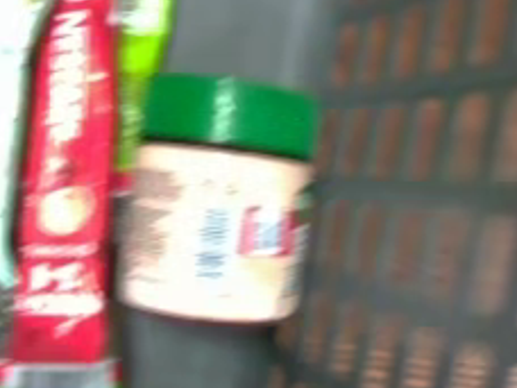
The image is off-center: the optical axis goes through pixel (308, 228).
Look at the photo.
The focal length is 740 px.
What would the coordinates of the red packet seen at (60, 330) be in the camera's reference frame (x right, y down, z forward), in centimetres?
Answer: (-8.5, 3.5, 25.3)
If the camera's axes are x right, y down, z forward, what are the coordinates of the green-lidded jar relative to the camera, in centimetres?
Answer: (-3.0, 0.2, 24.7)
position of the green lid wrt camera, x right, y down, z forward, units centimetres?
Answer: (-2.7, -3.9, 24.8)
